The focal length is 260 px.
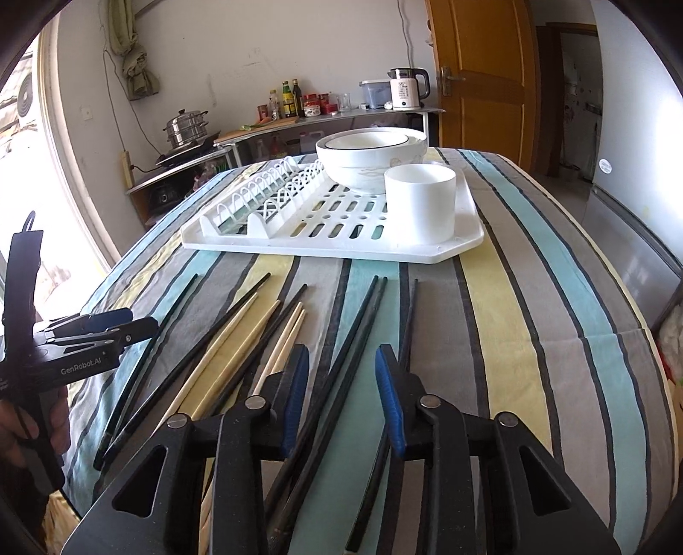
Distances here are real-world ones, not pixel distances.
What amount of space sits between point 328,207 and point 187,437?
0.311 metres

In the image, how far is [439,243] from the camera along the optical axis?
9.03 inches

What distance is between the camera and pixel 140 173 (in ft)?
3.957

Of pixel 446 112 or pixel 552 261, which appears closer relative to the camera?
pixel 552 261

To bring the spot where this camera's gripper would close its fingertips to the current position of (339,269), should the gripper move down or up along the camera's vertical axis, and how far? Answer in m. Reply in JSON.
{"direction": "up", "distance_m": 0.052}

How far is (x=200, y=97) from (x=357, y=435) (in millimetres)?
1953

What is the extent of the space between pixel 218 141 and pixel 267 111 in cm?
47.1

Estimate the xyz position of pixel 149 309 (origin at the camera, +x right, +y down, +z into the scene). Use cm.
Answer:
(-21.6, 2.6, 24.1)

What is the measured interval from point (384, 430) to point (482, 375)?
0.072 meters

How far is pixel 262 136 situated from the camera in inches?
53.14

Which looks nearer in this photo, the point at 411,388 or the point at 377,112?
the point at 411,388

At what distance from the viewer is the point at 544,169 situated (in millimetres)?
2108

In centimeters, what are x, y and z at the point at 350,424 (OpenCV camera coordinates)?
(0.6, 8.0, 13.7)

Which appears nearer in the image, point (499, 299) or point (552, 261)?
point (499, 299)

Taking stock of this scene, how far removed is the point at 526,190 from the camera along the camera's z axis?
33.2cm

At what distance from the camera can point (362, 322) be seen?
0.632 ft

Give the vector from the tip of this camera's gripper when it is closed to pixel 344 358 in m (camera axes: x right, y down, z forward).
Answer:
(0.002, 0.011, 0.041)

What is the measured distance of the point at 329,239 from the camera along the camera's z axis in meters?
0.267

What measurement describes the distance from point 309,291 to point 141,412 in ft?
0.589

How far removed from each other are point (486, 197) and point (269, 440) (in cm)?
38.6

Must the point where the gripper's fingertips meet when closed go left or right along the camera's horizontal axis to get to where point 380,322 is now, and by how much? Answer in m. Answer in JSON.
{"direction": "right", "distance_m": 0.029}

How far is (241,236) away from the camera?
0.977ft

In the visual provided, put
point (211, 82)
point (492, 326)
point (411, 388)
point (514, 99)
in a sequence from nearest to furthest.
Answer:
point (411, 388) → point (492, 326) → point (514, 99) → point (211, 82)

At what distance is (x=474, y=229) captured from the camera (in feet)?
0.761

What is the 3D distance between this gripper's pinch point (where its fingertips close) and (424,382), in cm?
6.0

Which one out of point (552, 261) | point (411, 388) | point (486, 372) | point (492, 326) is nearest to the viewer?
point (411, 388)

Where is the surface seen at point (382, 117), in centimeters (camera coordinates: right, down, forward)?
(24.7, -97.6, 128.2)
